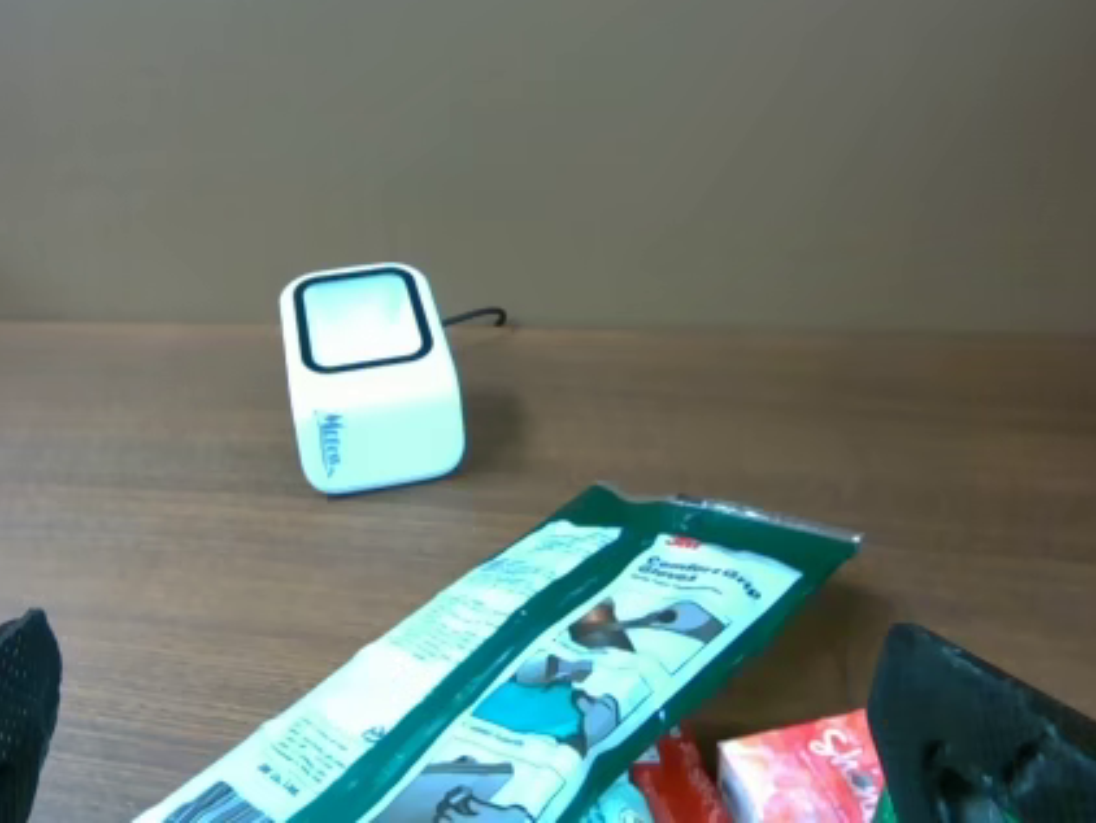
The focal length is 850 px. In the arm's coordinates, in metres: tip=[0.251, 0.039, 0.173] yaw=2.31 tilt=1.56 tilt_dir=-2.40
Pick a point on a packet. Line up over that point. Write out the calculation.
Packet: at (486, 717)
Where the gripper would land: below the image
Error right in the image ≈ -0.003 m
Error up in the image ≈ 0.124 m
Image right, in the arm's axes = (cos(yaw), sin(yaw)) = (cos(2.31), sin(2.31)) = (-0.674, 0.739)
Image up, in the arm's axes = (-sin(yaw), cos(yaw)) = (-0.739, -0.674)
Move = error right × image right + error up × image up = -0.003 × (-0.674, 0.739) + 0.124 × (-0.739, -0.674) = (-0.090, -0.086) m
Target = tip + move = (0.251, 0.039) + (-0.090, -0.086) = (0.161, -0.047) m
Length of the move = √((-0.090)² + (-0.086)²) = 0.124 m
Already lined up (within 0.02 m)? 0.124 ≥ 0.02, so no
